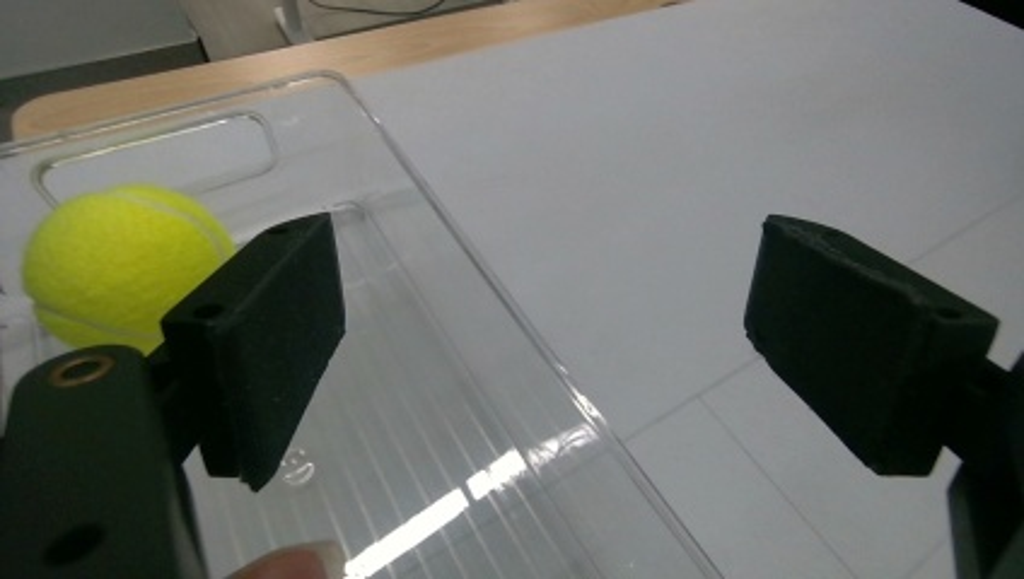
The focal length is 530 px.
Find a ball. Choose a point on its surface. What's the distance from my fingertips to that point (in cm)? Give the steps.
Where the fingertips would meet: at (535, 266), depth ≈ 10.8 cm
Ball: at (114, 264), depth ≈ 17.1 cm
Forward = object depth − fingertip depth = 17.1 − 10.8 = 6.3 cm
Right of the fingertips ≈ -13.5 cm
Down from the fingertips ≈ -0.4 cm
Straight-line distance = √(forward² + right² + down²) = √(6.3² + (-13.5)² + (-0.4)²) = 14.9 cm
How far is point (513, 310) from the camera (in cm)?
23.6
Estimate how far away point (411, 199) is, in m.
0.29
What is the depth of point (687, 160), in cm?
32.8
